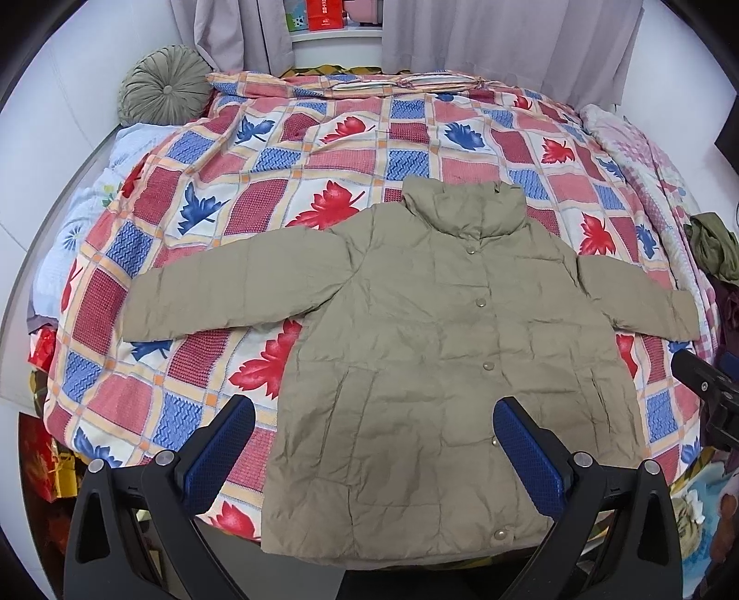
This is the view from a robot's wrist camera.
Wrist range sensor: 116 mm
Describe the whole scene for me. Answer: A beige-green jacket with a high collar is laid out with its sleeves spread on a bed. The bedspread under it has a patchwork pattern of leaves and red and blue squares, and a round pleated cushion sits near a far corner. Grey curtains hang at the back, and black gripper fingers with blue pads are in the foreground.
The spread jacket seen at (415,345) and the bed seen at (323,139): distance in centimeters? Format: JSON Answer: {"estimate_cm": 52.6}
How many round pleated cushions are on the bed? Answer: There is one round pleated cushion.
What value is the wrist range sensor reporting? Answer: The wrist range sensor is reporting 116 mm.
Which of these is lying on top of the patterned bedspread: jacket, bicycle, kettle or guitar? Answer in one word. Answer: Jacket
checking depth order, the bed seen at (323,139) or the spread jacket seen at (415,345) nearer the camera? Format: JSON Answer: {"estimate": "spread jacket"}
What's the distance from my viewpoint to point (543,380) in centimeters? Format: JSON Answer: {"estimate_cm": 35.0}
